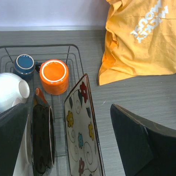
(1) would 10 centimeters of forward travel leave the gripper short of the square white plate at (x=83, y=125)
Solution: No
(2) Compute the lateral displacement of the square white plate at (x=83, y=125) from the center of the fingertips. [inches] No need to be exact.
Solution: 1 inch to the right, more or less.
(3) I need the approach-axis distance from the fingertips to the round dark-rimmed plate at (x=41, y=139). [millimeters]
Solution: About 11 millimeters, forward only.
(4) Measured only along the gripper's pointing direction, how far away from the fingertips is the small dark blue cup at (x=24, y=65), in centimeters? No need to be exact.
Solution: It's 24 centimeters.
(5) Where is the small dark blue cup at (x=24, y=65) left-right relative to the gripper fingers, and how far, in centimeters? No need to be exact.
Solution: From here, 13 centimeters to the left.
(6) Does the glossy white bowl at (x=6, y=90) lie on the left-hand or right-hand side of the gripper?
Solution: I'd say left.
